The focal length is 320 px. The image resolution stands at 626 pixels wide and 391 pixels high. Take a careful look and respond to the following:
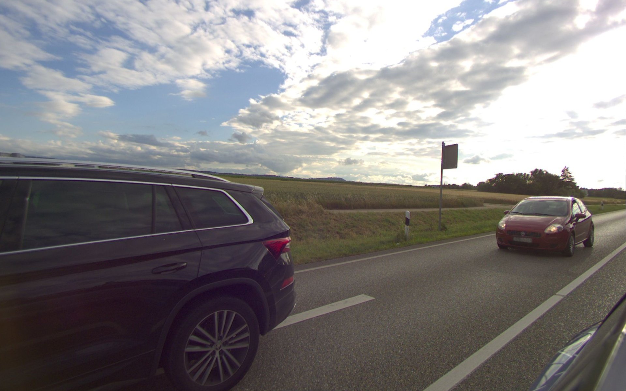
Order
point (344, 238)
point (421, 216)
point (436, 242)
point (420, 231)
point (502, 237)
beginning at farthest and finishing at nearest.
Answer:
point (421, 216) > point (420, 231) > point (344, 238) > point (436, 242) > point (502, 237)

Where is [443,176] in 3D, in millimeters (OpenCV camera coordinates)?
(5927, -651, 14212)

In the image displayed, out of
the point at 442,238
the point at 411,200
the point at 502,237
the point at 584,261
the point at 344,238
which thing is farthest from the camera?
the point at 411,200

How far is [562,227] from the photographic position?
7.93 m

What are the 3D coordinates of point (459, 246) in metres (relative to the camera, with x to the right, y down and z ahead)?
(4.32, 1.50, 9.28)

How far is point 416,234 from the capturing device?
12.0m

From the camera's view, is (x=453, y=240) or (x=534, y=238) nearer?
(x=534, y=238)

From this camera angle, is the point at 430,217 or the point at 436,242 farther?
the point at 430,217

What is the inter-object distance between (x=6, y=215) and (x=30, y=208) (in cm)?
11

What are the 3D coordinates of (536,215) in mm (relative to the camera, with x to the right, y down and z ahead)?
(5960, 598, 8491)

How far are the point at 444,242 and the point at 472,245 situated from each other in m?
0.83

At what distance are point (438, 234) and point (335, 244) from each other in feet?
14.4

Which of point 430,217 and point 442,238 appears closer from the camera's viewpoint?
point 442,238

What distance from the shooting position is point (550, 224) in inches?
314

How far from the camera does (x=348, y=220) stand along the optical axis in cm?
1390

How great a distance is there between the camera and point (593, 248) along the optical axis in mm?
9094

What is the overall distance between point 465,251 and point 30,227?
8.87 m

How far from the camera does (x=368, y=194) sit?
24361 millimetres

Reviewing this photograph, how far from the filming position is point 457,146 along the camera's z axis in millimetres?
13628

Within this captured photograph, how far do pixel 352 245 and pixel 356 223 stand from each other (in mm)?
5107

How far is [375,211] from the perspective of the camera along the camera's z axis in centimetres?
1883

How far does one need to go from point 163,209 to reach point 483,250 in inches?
339

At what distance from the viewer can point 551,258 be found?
7.60 m
